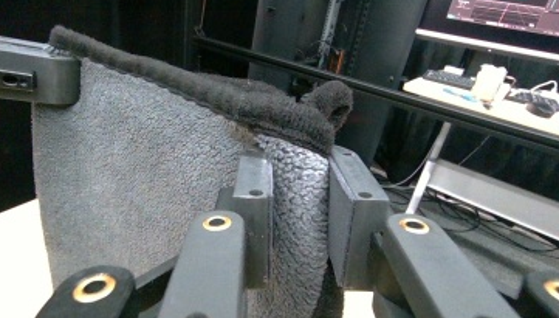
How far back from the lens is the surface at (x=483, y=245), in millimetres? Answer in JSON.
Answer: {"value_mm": 1625}
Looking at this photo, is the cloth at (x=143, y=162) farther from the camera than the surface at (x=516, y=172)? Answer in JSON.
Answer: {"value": false}
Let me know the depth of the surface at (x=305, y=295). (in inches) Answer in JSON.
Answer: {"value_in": 3.4}
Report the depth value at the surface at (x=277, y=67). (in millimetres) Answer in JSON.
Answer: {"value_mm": 1201}
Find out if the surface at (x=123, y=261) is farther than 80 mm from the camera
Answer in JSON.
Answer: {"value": true}
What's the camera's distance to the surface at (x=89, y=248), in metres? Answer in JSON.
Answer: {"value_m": 0.172}
